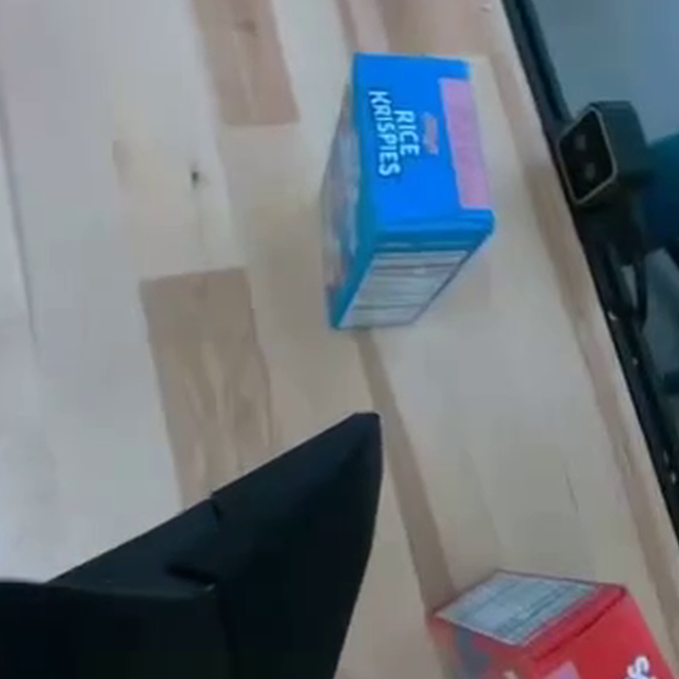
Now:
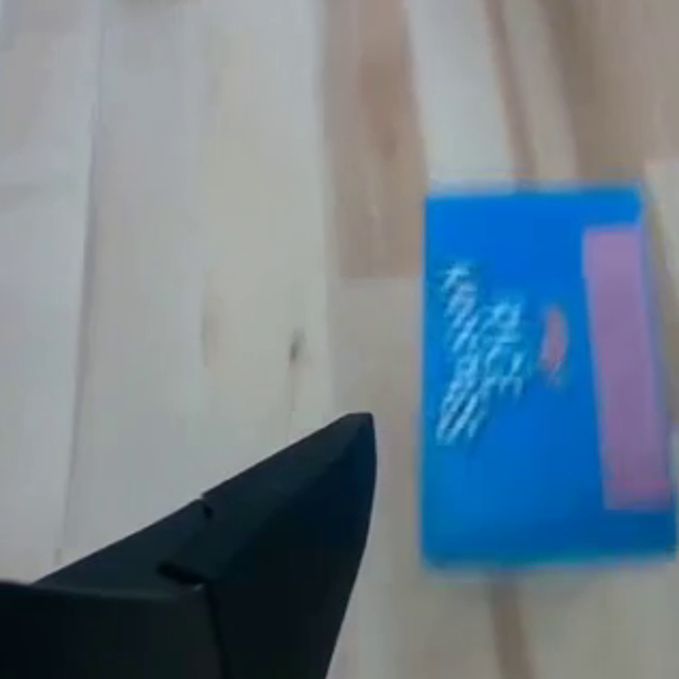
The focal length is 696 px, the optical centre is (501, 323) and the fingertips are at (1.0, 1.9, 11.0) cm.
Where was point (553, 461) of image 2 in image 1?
[436, 189]
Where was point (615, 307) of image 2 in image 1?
[460, 121]
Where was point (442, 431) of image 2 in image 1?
[382, 169]
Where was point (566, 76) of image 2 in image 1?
out of view
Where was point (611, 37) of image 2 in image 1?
out of view
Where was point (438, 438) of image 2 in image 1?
[380, 172]
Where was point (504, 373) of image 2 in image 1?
[410, 143]
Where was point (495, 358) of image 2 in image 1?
[405, 136]
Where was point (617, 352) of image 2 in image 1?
[463, 143]
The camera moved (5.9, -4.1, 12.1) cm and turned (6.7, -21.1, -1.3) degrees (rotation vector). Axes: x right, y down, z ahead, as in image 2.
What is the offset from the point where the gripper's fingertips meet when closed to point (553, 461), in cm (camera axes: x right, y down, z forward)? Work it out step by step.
Same point in image 1: (436, 189)
Lens distortion: small
Without the rotation = (436, 189) rotated by (-6.7, 21.1, 1.3) degrees = (699, 271)
Parallax in y = 271 - 461 = -190 px
Pixels from centre = 271 - 323 = -52 px
Depth = (focal length * move down - pixels from centre * move ahead) / parallax = (696 * (-4.1) - (-52) * 12.1) / (-190) = (-2853.6 - (-629.2)) / (-190) = -2224.4 / (-190) = 11.7 cm
Right of the camera = (x - centre x) * depth / focal length = (553 - 501) * 11.7 / 696 = 0.9 cm
Down from the camera = (y - centre y) * depth / focal length = (461 - 323) * 11.7 / 696 = 2.3 cm
Offset = (right, down, depth) - fingertips = (0.9, 2.3, 11.7) - (1.0, 1.9, 11.0) = (-0.1, 0.4, 0.7) cm
Between the fingers? maybe
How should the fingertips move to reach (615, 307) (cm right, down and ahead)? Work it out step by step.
Same point in image 1: (460, 121)
Lens distortion: small
Without the rotation = (460, 121) rotated by (-6.7, 21.1, 1.3) degrees = (725, 202)
Parallax in x = 725 - 615 = 110 px
Pixels from centre = 725 - 501 = 224 px
Depth = (focal length * move right - pixels from centre * move ahead) / parallax = (696 * 5.9 - 224 * 12.1) / 110 = (4106.4 - 2710.4) / 110 = 1396 / 110 = 12.7 cm
Right of the camera = (x - centre x) * depth / focal length = (615 - 501) * 12.7 / 696 = 2.1 cm
Down from the camera = (y - centre y) * depth / focal length = (307 - 323) * 12.7 / 696 = -0.3 cm
Offset = (right, down, depth) - fingertips = (2.1, -0.3, 12.7) - (1.0, 1.9, 11.0) = (1.1, -2.2, 1.7) cm
Between the fingers? no
